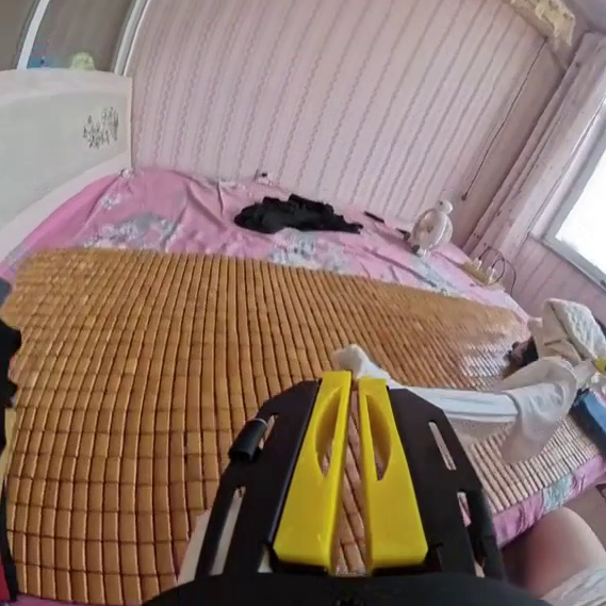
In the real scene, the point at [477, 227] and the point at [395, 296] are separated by 2.05 m, point to point.
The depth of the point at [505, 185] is 2.31 m.
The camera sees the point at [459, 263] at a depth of 1.87 m.
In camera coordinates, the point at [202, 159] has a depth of 1.98 m.
